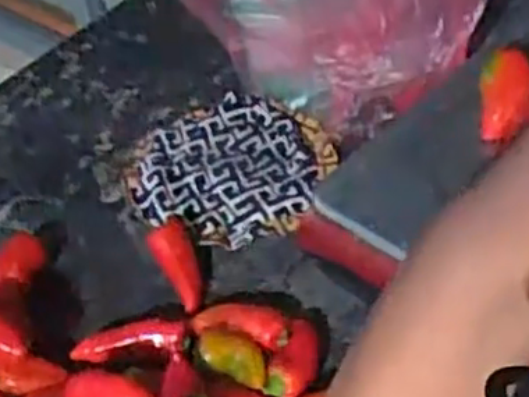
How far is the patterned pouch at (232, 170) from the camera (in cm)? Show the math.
Edges: (130, 164), (337, 164)
True span: about 18.5 cm
Apparent span = 337 - 130 = 207 px
Focal length: about 890 px
Depth = focal length * true span / apparent span = 890 * 18.5 / 207 = 79.5 cm
